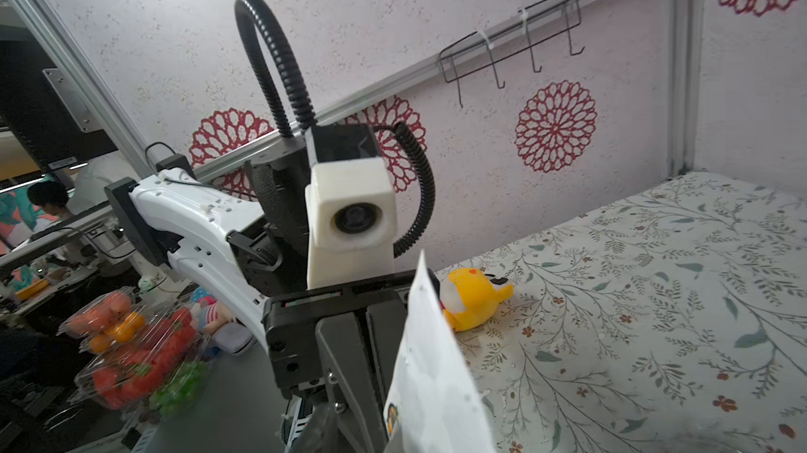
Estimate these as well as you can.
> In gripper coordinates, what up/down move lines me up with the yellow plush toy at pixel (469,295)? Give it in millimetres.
Down: 191 millimetres
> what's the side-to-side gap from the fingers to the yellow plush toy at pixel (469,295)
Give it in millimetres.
Right: 114 millimetres
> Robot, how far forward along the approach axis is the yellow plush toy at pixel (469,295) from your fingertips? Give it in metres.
0.336 metres
